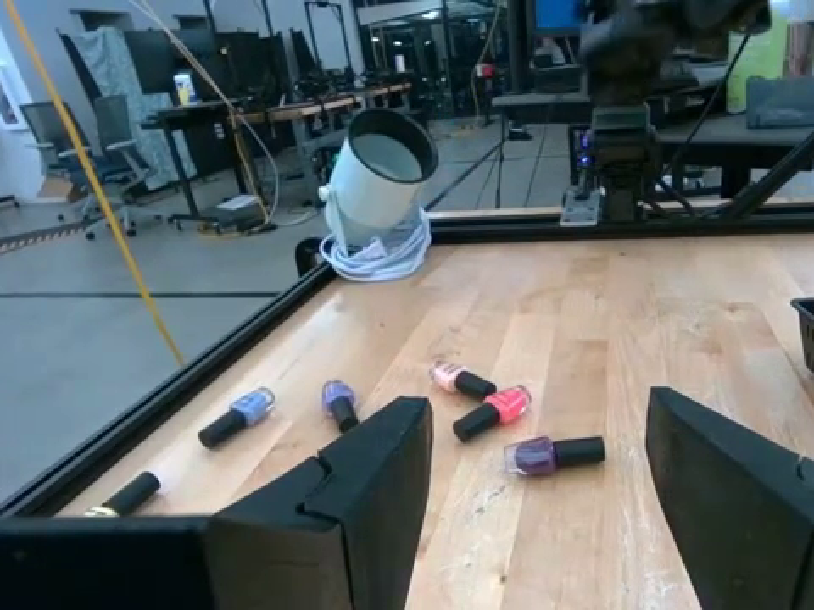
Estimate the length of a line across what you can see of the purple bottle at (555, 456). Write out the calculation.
True size ≈ 6.2 cm
Edge pixels: (506, 456), (604, 456)
Size in pixels = 604 − 506 = 98 px
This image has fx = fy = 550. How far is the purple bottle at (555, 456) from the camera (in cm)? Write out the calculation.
Distance from the camera = focal length × true size / size in pixels = 550 × 6.2 / 98 = 34.8 cm
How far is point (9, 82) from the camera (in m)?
4.356
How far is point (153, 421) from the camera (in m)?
0.447
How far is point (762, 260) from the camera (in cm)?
62.5
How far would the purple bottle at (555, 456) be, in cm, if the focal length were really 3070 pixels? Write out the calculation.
Distance from the camera = focal length × true size / size in pixels = 3070 × 6.2 / 98 = 194.2 cm
